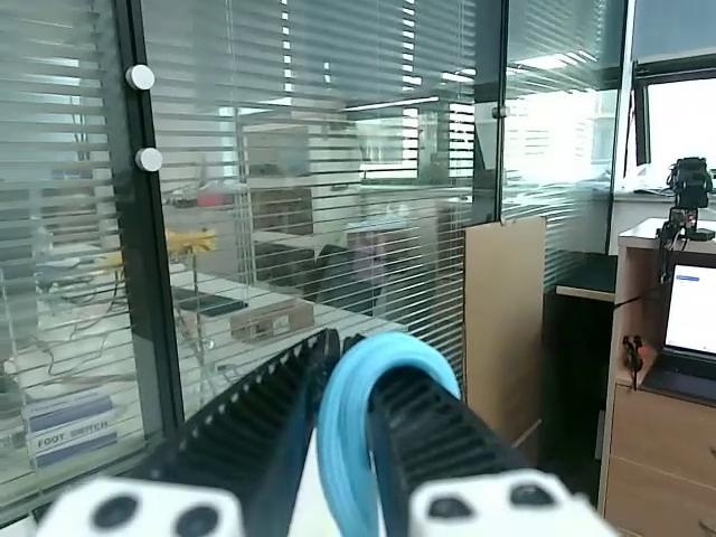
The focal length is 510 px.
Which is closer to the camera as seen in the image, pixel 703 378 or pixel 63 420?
pixel 63 420

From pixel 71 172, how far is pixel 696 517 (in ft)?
4.318

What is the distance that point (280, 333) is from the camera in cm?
87.1

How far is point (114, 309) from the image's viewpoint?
0.656 meters

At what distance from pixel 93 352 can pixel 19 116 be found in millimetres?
292

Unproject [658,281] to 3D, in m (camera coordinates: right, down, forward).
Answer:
(0.682, 0.042, 1.135)

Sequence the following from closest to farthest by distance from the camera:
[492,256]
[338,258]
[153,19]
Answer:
1. [153,19]
2. [338,258]
3. [492,256]

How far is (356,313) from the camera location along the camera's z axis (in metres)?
0.987

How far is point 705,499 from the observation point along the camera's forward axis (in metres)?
1.042

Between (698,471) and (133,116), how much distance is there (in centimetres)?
123.9

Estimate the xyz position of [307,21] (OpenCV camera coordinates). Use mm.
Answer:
(-72, -375, 791)

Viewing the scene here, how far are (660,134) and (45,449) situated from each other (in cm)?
200.5

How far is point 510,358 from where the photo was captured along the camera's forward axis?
1.390m

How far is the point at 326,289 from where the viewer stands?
91.4 centimetres

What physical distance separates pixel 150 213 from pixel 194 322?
17.7 cm

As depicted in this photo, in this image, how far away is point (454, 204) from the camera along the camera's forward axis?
1.146 meters

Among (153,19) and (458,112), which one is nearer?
(153,19)

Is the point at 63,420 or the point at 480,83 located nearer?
the point at 63,420

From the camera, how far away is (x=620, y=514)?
115.0cm

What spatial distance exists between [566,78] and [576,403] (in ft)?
3.416

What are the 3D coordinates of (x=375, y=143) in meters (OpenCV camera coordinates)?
(0.041, -0.221, 0.942)

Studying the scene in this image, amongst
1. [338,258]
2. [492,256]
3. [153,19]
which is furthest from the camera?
[492,256]

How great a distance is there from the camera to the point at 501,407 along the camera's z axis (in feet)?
4.520
